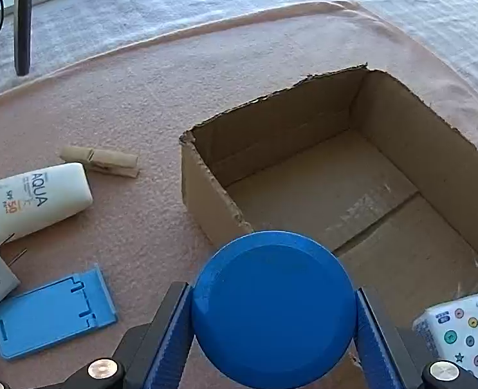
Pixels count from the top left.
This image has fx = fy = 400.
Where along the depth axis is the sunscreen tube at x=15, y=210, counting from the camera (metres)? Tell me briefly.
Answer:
0.221 metres.
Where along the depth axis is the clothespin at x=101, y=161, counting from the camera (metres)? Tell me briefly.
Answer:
0.267 metres.
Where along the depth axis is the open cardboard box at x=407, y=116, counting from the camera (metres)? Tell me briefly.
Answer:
0.276 metres.
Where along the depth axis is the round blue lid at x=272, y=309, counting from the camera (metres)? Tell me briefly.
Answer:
0.109 metres.
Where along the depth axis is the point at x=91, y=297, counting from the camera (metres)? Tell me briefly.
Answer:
0.218 metres.
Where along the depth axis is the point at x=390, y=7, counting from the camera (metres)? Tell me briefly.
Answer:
0.528 metres.
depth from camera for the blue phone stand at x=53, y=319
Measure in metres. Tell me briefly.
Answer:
Somewhere near 0.204 metres.
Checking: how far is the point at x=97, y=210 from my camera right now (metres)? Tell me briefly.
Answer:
Maybe 0.256 metres.
